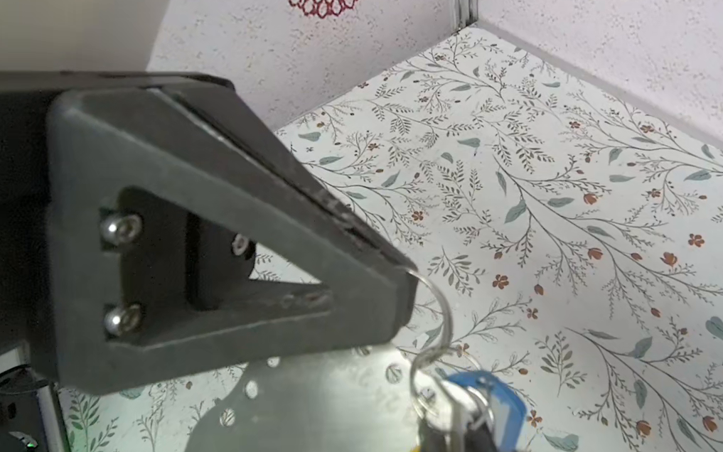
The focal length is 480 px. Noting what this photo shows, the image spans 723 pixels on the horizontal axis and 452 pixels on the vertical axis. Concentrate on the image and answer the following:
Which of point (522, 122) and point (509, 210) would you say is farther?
point (522, 122)

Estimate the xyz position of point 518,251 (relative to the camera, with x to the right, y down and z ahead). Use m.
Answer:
(0.170, 0.026, 0.492)

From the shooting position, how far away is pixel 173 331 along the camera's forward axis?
0.414ft

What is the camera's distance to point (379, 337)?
11.0 cm

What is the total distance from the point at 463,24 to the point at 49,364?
2.807 feet

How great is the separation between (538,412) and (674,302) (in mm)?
169

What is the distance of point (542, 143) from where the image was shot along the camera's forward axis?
1.909 ft

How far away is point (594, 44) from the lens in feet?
2.118

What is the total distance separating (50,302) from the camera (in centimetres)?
12.7

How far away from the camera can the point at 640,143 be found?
543 millimetres

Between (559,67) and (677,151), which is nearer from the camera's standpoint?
(677,151)

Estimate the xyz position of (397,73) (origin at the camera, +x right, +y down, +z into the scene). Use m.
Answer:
(0.060, -0.228, 0.747)

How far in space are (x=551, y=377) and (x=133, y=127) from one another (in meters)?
0.393

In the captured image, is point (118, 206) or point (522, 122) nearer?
point (118, 206)

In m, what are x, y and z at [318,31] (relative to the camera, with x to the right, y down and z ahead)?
(-0.060, -0.280, 0.740)

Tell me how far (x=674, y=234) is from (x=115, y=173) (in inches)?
20.35

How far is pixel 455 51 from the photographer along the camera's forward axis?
75.6 centimetres

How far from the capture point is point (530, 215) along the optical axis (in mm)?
516

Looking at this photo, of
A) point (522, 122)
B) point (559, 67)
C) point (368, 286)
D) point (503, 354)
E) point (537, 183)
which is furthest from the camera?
point (559, 67)

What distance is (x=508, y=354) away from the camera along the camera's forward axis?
16.81 inches

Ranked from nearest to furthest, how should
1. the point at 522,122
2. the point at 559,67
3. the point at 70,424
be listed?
the point at 70,424
the point at 522,122
the point at 559,67

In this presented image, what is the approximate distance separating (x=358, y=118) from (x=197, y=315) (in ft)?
1.932

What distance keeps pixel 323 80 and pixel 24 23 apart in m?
0.695
